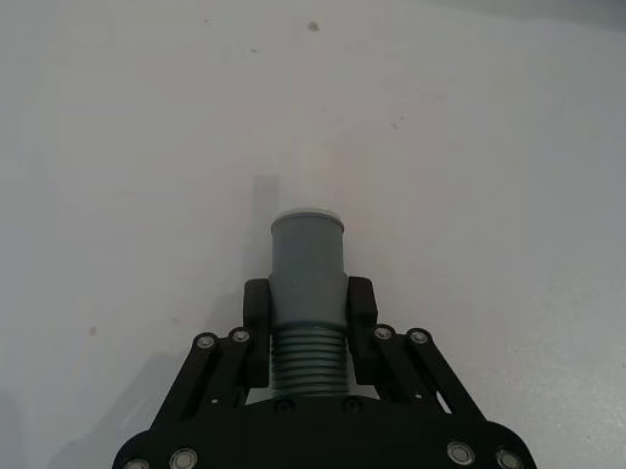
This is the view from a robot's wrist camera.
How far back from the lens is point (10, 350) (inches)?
about 6.5 inches

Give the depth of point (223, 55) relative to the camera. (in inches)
about 9.0 inches

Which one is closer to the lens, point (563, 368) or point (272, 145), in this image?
point (563, 368)

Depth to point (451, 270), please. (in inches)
about 7.5 inches

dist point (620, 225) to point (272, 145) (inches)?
about 6.1 inches

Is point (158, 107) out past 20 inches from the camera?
no

